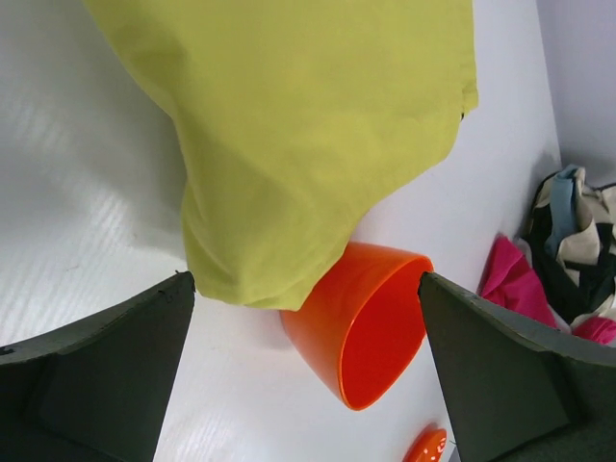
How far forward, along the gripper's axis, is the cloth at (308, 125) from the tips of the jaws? roughly 3 inches
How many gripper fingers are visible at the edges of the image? Two gripper fingers
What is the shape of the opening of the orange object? The opening of the orange object is round, appearing as an oval from this angle.
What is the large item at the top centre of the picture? A yellow-green cloth
